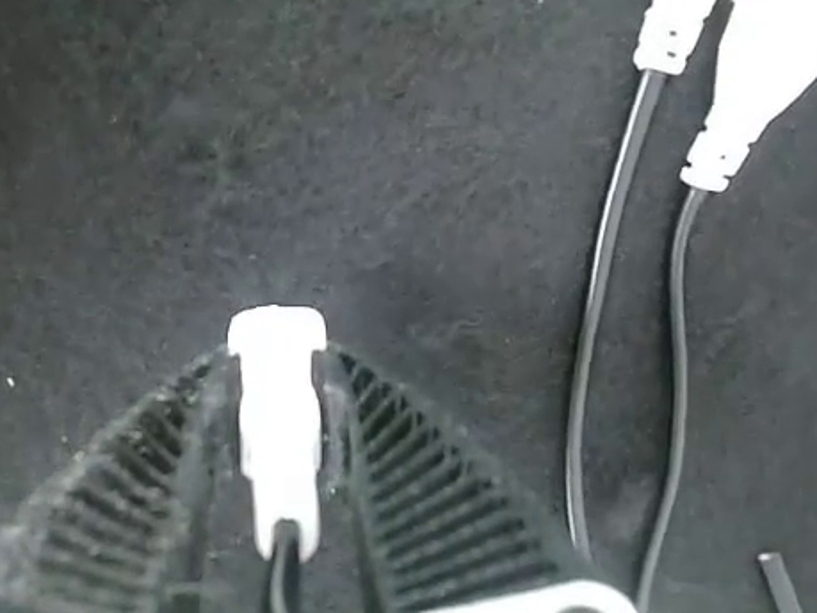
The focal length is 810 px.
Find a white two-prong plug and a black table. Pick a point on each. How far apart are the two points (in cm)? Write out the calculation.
White two-prong plug: pixel (275, 439), depth ≈ 12.2 cm
Black table: pixel (41, 116), depth ≈ 15.2 cm
Offset across the image ≈ 7.1 cm
Depth offset = 15.2 - 12.2 = 3.0 cm
Total distance = sqrt(offset across the image^2 + depth offset^2) = sqrt(7.1^2 + 3.0^2) = 7.7 cm
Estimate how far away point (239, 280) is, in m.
0.162
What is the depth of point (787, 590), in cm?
19.1
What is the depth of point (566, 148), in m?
0.160
